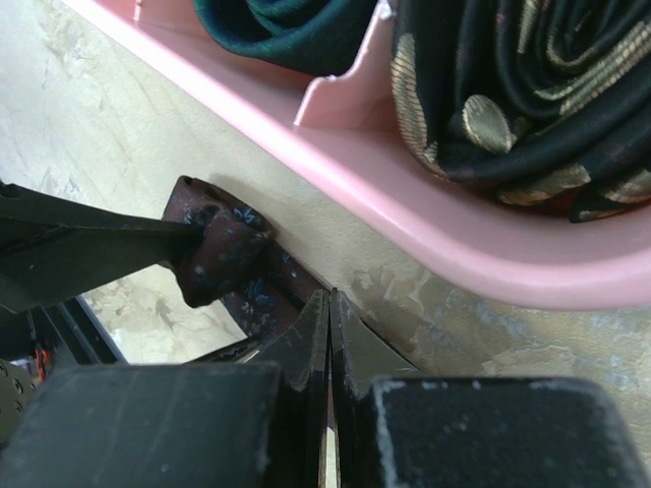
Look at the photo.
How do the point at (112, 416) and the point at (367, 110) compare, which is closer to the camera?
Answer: the point at (112, 416)
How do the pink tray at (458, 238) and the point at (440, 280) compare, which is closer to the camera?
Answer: the pink tray at (458, 238)
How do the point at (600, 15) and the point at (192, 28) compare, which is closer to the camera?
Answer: the point at (600, 15)
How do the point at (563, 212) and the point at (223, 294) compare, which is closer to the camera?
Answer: the point at (563, 212)
